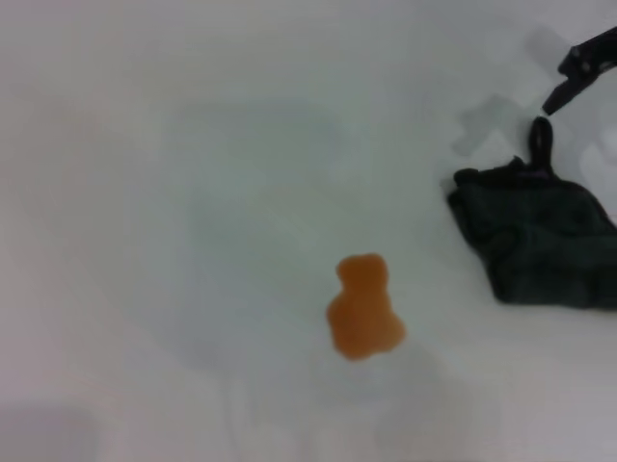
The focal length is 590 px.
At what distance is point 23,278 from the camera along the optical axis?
0.26 meters

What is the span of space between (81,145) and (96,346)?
0.11m

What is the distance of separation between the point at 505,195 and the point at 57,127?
259 millimetres

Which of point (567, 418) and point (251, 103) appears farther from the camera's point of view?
point (251, 103)

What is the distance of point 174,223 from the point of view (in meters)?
0.30

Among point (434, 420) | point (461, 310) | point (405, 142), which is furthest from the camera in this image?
point (405, 142)

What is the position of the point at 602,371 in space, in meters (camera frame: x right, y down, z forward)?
(0.172, 0.079, 0.340)

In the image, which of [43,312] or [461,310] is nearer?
[43,312]

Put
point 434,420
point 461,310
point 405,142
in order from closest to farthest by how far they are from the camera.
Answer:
point 434,420 → point 461,310 → point 405,142

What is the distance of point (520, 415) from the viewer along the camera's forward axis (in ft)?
1.01

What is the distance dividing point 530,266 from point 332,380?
137mm

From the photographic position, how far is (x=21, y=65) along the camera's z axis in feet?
1.03

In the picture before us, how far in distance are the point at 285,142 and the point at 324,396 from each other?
149 mm

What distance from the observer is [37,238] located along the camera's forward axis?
0.27m

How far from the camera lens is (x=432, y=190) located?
36.6 cm

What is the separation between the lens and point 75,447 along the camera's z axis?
0.24 metres

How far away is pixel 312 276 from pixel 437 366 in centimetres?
8.0

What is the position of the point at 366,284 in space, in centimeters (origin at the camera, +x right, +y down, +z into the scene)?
(3.5, 2.7, 31.8)

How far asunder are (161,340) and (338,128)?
0.570 ft

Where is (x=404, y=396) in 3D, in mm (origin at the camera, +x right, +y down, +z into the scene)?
(51, 81, 293)

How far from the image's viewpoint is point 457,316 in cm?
32.7

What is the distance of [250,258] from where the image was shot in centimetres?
30.3

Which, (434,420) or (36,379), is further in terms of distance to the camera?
(434,420)
